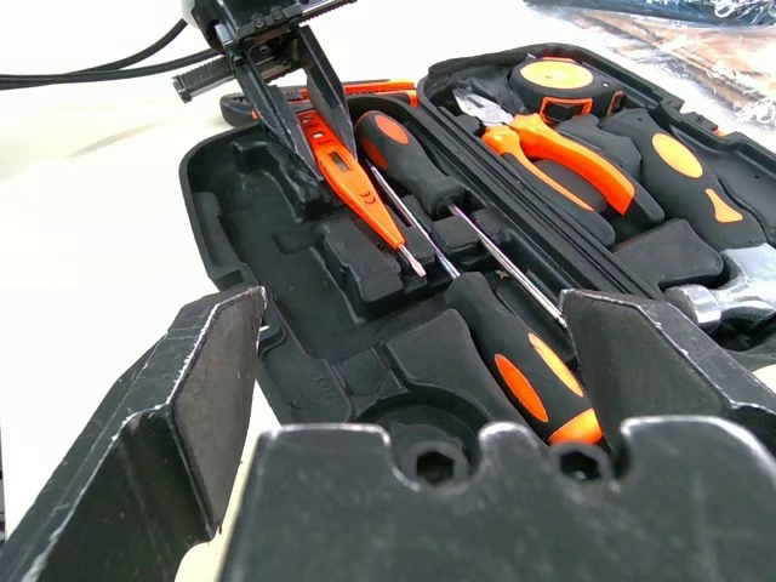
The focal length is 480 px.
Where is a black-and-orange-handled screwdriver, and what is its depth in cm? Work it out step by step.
Pixel: (346, 176)
Edge pixels: (348, 205), (372, 187)
Apparent span = √((372 − 348)² + (205 − 187)²) = 30 px
True span ≈ 1.6 cm
Depth = focal length × true span / apparent span = 480 × 1.6 / 30 = 25.6 cm
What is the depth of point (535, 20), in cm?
43.9
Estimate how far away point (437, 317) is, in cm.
20.0
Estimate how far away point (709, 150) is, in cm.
27.1
